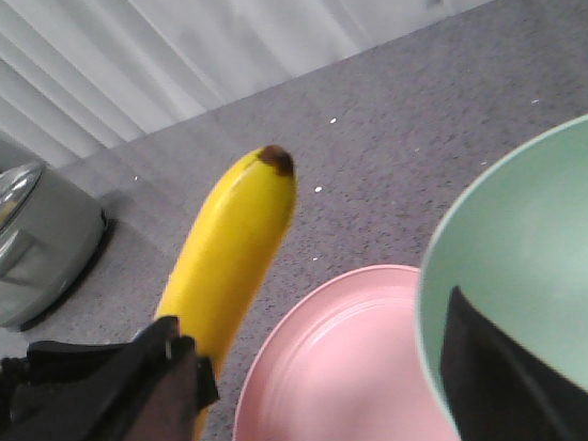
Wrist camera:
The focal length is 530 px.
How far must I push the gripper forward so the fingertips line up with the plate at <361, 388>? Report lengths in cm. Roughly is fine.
20 centimeters
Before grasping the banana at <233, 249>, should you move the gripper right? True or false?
false
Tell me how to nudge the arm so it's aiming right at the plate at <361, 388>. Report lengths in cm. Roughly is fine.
right: 4 centimeters, then down: 18 centimeters
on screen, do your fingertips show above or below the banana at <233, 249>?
below
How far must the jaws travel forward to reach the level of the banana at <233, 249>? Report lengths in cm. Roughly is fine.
11 centimeters
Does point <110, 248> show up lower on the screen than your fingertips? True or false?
false
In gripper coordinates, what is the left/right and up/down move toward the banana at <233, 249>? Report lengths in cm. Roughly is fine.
left: 4 centimeters, then down: 3 centimeters
